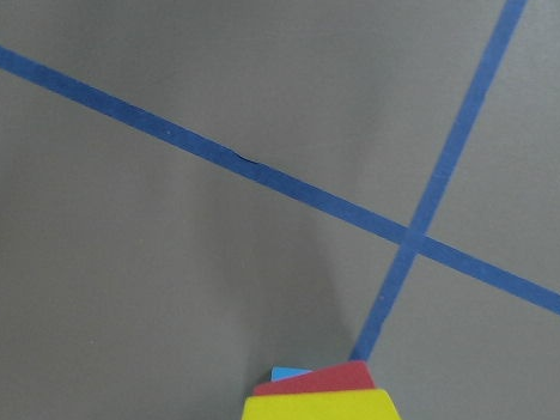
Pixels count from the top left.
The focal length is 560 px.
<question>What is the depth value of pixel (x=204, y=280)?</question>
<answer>289 millimeters</answer>
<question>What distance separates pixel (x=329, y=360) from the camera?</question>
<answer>290 millimeters</answer>
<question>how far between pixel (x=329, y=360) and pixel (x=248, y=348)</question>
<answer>43 millimeters</answer>
